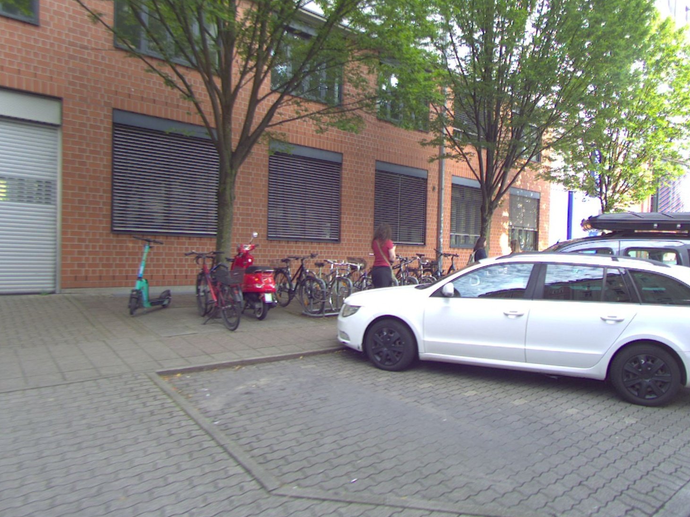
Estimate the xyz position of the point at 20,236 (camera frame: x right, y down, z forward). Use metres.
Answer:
(-6.23, -0.42, 9.48)

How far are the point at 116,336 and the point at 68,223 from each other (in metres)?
4.52

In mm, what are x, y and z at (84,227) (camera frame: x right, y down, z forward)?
(-5282, -605, 9928)

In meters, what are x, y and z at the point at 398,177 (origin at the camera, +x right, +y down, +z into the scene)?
(1.78, -2.52, 15.25)

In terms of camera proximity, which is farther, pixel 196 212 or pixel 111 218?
pixel 196 212

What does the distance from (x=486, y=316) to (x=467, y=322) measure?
24 centimetres

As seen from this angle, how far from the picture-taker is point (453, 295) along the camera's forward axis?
17.7 feet

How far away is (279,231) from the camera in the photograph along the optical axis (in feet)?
41.5

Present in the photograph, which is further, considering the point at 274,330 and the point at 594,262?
the point at 274,330

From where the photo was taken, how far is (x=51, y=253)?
9.73m

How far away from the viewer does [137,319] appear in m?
7.57

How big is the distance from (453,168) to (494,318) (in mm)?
12292

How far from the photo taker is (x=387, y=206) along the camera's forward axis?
589 inches

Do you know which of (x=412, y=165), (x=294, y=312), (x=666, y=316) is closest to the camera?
(x=666, y=316)

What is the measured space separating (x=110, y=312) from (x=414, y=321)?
5.33 metres

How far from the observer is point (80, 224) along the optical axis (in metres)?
9.89

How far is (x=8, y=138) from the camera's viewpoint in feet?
30.5

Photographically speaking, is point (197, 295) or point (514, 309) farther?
point (197, 295)

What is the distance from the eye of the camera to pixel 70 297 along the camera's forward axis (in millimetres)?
9292

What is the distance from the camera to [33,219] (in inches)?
378

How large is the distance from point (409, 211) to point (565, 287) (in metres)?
10.8

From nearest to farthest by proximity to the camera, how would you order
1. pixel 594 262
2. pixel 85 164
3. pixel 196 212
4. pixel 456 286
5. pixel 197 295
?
pixel 594 262 → pixel 456 286 → pixel 197 295 → pixel 85 164 → pixel 196 212

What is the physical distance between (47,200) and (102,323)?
155 inches
